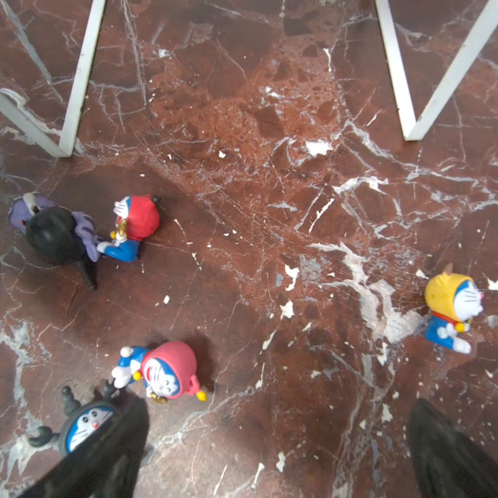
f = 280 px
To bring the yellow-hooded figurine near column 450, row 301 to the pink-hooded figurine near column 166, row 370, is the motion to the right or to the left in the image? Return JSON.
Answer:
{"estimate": "left"}
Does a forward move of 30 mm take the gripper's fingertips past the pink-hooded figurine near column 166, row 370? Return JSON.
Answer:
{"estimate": false}
